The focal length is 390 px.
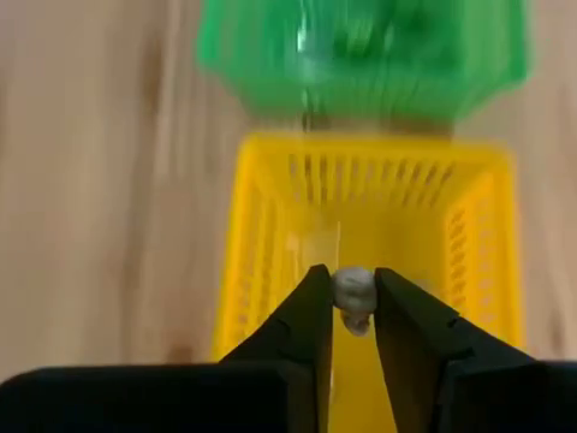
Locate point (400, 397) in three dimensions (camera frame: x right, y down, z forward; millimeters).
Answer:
(23, 37, 78)

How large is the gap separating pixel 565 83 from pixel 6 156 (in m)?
0.338

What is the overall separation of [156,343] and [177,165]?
0.324 ft

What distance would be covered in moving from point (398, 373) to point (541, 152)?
0.191 metres

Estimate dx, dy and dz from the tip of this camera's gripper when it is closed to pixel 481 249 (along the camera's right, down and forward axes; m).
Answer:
(0.063, -0.004, 0.053)

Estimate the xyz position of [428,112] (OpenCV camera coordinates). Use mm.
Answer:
(77, -57, 207)

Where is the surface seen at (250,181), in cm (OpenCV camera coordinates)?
(-1.6, -1.5, 16.8)

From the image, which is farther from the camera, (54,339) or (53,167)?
(53,167)

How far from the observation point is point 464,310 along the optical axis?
0.172 meters

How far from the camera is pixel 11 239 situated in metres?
0.232

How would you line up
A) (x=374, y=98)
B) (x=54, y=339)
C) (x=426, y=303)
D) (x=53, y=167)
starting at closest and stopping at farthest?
1. (x=426, y=303)
2. (x=374, y=98)
3. (x=54, y=339)
4. (x=53, y=167)

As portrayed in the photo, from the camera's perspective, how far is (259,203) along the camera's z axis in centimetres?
17.9

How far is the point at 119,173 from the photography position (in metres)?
0.236

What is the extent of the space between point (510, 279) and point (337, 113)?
128mm

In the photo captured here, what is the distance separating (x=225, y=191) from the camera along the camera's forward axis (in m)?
0.225

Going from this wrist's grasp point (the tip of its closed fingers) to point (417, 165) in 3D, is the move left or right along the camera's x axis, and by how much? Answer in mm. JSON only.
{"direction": "right", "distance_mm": 37}

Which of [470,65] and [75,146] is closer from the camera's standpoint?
[470,65]

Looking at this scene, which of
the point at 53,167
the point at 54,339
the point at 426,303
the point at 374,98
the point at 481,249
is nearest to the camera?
the point at 426,303

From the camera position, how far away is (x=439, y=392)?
59 mm

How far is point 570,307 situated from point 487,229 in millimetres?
80

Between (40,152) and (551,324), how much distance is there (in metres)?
0.303

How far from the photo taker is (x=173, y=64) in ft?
0.825

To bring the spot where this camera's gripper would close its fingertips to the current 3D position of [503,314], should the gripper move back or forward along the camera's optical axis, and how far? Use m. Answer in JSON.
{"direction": "forward", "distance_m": 0.034}

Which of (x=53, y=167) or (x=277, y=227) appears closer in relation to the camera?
(x=277, y=227)

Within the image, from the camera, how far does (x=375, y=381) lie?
18.9cm

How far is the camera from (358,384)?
189mm

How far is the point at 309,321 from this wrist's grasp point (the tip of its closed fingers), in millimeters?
39
